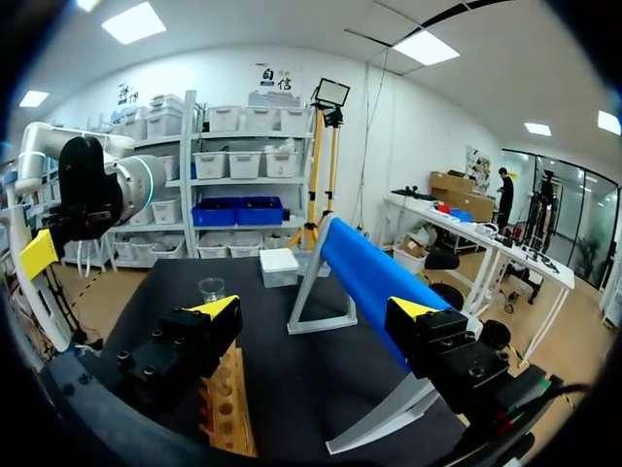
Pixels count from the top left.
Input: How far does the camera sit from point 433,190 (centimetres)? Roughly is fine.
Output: Roughly 294cm.
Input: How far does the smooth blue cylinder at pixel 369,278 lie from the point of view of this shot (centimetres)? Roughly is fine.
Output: Roughly 22cm.
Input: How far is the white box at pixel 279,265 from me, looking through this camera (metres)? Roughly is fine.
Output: Roughly 0.59m.
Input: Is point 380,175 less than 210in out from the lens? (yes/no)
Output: Yes.
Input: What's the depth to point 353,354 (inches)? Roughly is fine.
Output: Roughly 14in.
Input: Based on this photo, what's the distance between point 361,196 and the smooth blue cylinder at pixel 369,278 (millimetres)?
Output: Roughly 2506mm.
